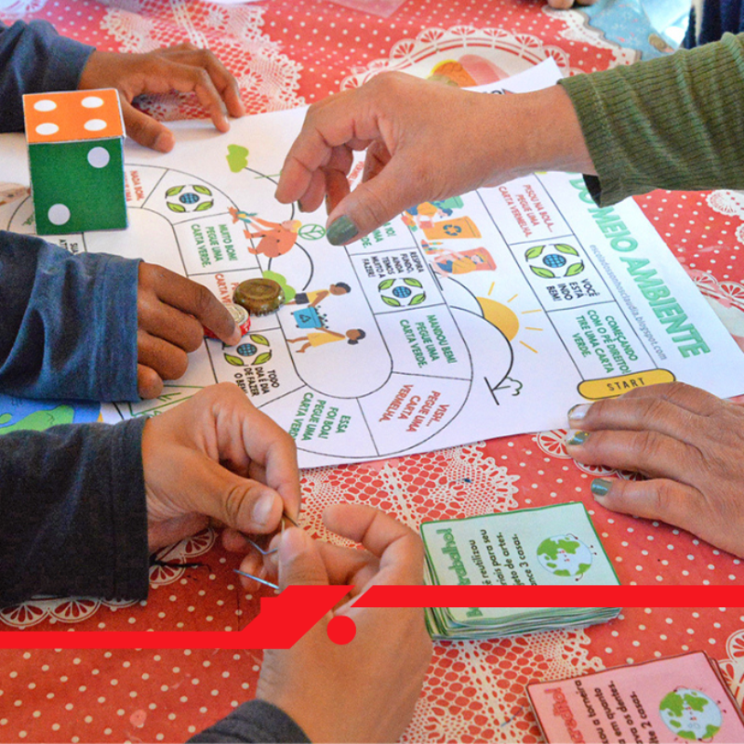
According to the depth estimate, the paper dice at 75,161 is 71.1 centimeters from the camera.
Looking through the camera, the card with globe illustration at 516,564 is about 56.7 centimeters away.
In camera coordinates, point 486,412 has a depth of 64.1 centimeters.
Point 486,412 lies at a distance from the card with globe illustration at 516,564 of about 9.9 centimeters.
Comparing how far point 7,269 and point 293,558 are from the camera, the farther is point 7,269.
